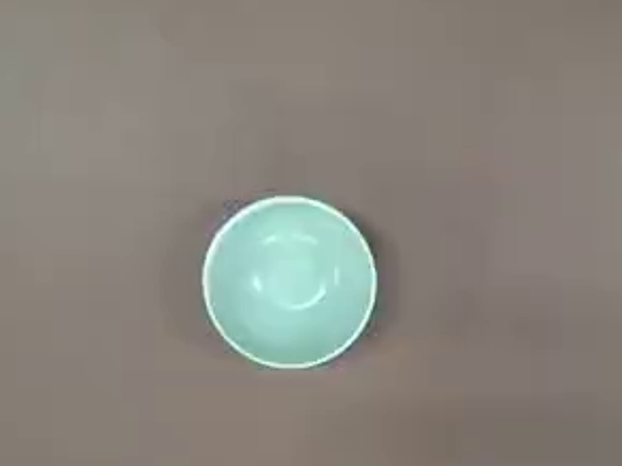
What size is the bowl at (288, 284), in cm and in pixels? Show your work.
Physical span ≈ 12.7 cm
Edges: (201, 283), (378, 283)
Span in pixels = 378 - 201 = 177 px
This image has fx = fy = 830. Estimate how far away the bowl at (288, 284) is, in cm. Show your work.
Depth = focal length × physical span / span in pixels = 830 × 12.7 / 177 = 59.6 cm
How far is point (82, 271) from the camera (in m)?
0.63
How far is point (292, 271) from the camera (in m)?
0.62
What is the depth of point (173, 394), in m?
0.65
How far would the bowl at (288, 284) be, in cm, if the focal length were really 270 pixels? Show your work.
Depth = focal length × physical span / span in pixels = 270 × 12.7 / 177 = 19.4 cm
